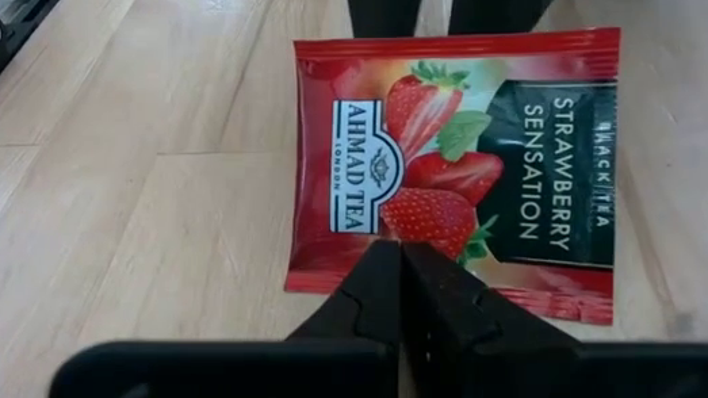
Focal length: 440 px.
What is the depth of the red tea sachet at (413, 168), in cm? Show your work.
Real size ~ 7.2 cm
Edges: (299, 164), (614, 176)
Apparent size = sqrt((614 - 299)**2 + (176 - 164)**2) = 315 px
Depth = focal length * real size / apparent size = 440 * 7.2 / 315 = 10.1 cm
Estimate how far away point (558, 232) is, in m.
0.10
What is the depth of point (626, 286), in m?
0.10
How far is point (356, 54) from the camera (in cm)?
10.5
